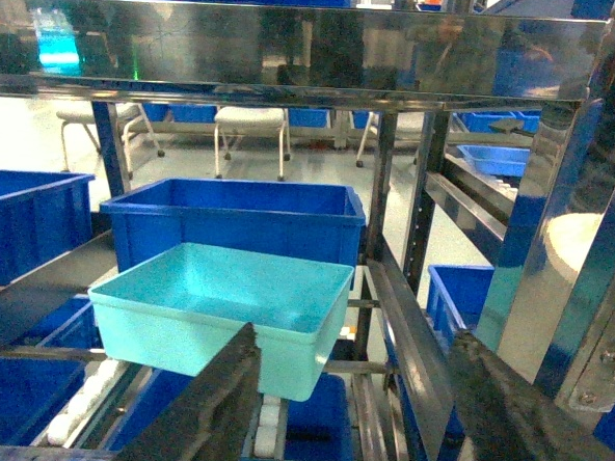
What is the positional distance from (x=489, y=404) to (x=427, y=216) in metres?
1.006

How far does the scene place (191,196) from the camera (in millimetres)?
1124

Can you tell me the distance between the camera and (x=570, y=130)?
225 millimetres

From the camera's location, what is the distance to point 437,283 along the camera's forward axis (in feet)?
3.888

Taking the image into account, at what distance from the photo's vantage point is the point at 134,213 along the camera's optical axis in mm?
766

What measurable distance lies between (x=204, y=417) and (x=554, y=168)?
0.797 feet

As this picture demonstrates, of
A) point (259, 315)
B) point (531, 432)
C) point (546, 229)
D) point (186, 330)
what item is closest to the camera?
point (531, 432)

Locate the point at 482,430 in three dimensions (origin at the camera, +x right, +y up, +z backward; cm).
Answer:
(3.4, -3.9, -8.0)

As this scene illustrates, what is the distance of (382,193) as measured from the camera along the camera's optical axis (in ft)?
2.718

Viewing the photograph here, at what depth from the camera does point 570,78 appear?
0.208 m

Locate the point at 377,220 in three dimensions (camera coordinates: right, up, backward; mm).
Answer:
(155, 21, -924)

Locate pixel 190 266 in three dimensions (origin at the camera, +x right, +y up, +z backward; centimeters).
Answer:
(-21.6, -6.7, -78.1)

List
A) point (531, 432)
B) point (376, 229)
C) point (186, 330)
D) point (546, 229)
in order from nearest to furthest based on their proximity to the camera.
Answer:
point (531, 432), point (546, 229), point (186, 330), point (376, 229)

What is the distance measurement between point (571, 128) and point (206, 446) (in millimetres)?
241

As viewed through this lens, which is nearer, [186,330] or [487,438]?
[487,438]

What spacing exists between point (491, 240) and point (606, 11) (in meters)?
0.385

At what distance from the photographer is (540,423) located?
0.223 ft

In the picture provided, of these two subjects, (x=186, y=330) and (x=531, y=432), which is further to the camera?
(x=186, y=330)

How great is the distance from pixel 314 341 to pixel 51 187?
0.766 m

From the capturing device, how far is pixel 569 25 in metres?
0.200

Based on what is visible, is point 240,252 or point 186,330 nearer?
point 186,330

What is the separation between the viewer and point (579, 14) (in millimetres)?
218

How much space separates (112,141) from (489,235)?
2.900 ft
